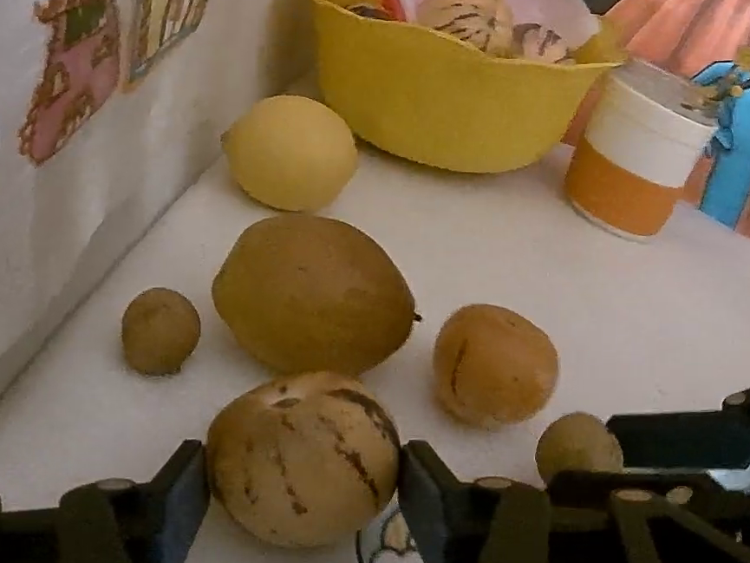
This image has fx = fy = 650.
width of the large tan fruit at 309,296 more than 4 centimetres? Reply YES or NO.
YES
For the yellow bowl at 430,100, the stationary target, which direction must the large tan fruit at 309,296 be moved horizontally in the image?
right
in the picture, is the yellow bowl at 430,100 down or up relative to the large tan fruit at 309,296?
up
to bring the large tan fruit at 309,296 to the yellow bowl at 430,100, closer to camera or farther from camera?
farther
